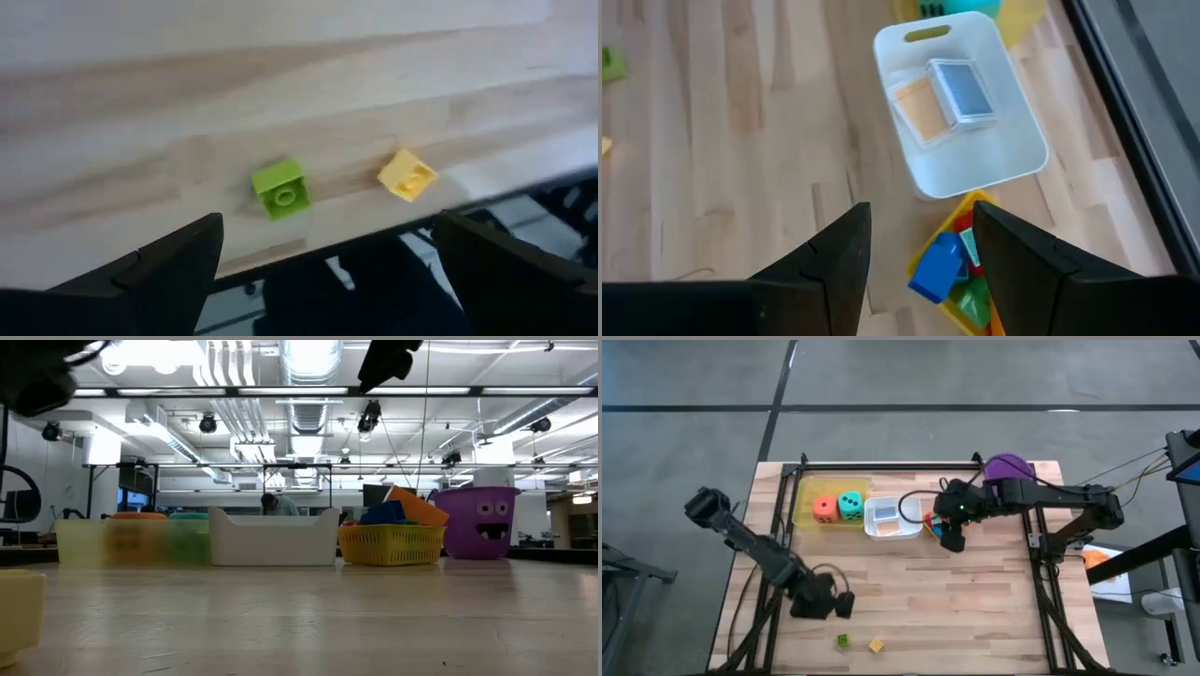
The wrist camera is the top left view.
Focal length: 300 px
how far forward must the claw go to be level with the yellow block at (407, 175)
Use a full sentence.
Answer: The approach depth from the fingertips to the yellow block at (407, 175) is about 12.3 cm.
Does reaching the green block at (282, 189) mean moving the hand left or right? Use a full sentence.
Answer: To center on the green block at (282, 189), the arm must translate left.
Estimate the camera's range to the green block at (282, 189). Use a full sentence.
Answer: The camera sees the green block at (282, 189) at a depth of 19.6 cm.
